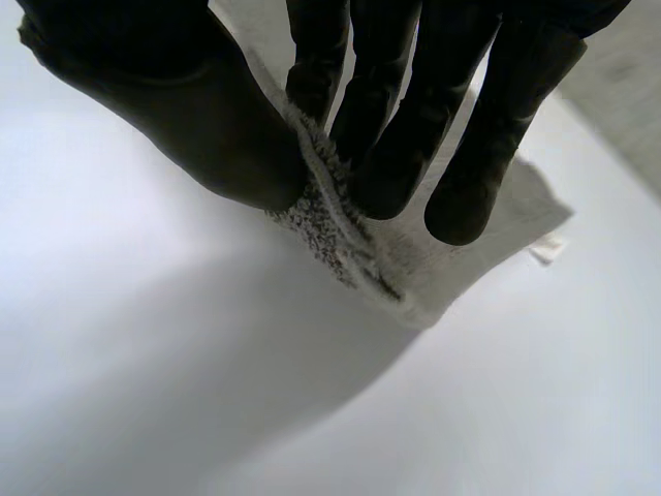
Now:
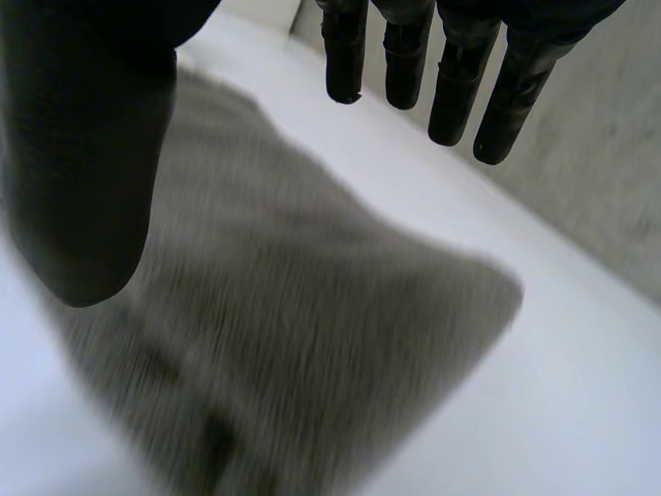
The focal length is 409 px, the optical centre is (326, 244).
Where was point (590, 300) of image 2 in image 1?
[537, 129]
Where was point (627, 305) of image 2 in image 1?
[578, 141]
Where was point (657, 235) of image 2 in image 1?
[631, 78]
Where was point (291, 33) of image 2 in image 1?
out of view
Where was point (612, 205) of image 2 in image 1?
[599, 45]
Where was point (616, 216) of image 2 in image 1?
[599, 58]
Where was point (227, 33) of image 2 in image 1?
out of view
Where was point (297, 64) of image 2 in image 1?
out of view
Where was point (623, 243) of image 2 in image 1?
[599, 86]
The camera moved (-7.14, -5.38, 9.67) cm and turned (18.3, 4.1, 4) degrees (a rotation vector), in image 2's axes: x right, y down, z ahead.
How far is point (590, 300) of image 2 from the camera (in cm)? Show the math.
Same point in image 1: (537, 129)
Lens distortion: small
Corrected for the turn = (537, 129) rotated by (-18.3, -4.1, -4) degrees = (490, 252)
Disparity in x = 490 - 590 = -100 px
Pixels from centre = 490 - 326 = 164 px
Depth = (focal length × move right - pixels from centre × move ahead) / disparity = (409 × (-7.14) - 164 × 9.67) / (-100) = (-2920.26 - 1585.88) / (-100) = -4506.14 / (-100) = 45.1 cm
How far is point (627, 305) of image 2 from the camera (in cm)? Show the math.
Same point in image 1: (578, 141)
Lens distortion: small
Corrected for the turn = (578, 141) rotated by (-18.3, -4.1, -4) degrees = (529, 260)
Disparity in x = 529 - 627 = -98 px
Pixels from centre = 529 - 326 = 203 px
Depth = (focal length × move right - pixels from centre × move ahead) / disparity = (409 × (-7.14) - 203 × 9.67) / (-98) = (-2920.26 - 1963.01) / (-98) = -4883.27 / (-98) = 49.8 cm
